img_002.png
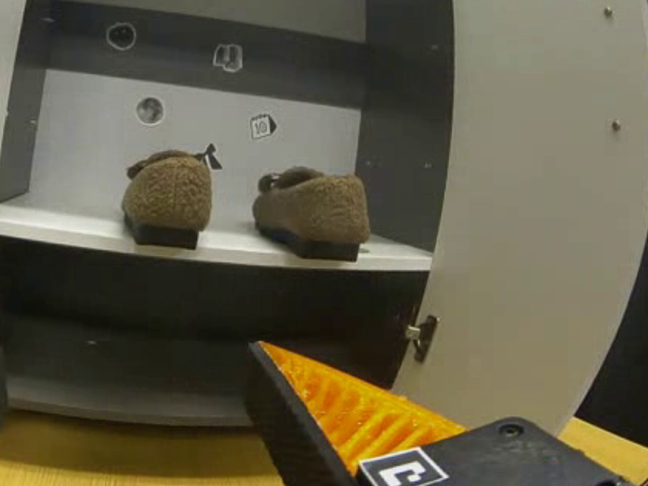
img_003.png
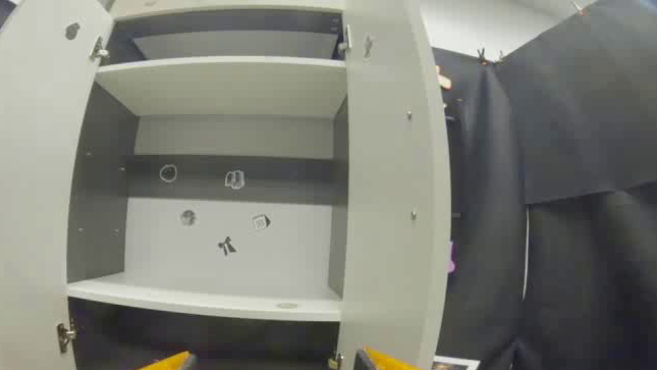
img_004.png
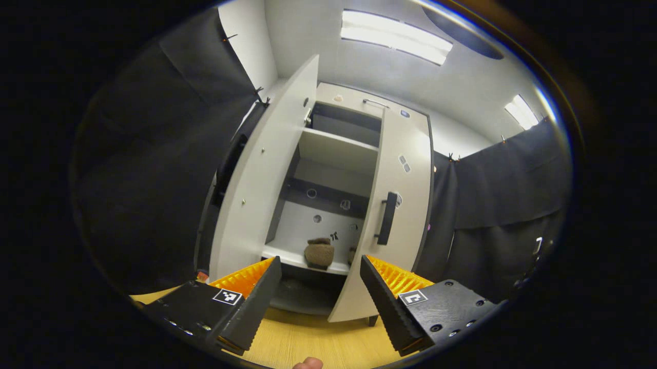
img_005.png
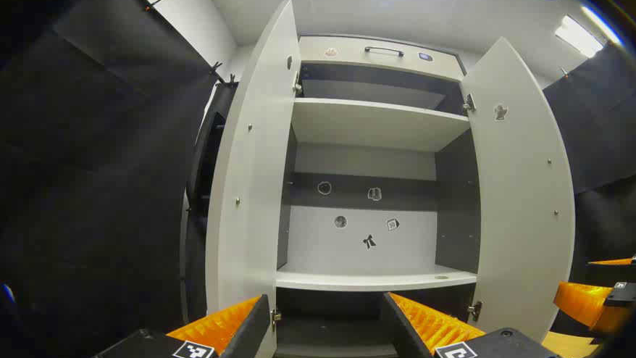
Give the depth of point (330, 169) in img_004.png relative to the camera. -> The camera is 29.6 inches from point (330, 169) in img_004.png.
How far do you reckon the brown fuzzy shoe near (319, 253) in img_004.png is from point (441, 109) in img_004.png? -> Somewhere around 112.1 inches.
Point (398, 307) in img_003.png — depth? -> 10.1 inches, roughly.
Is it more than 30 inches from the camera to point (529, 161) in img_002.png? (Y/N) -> N
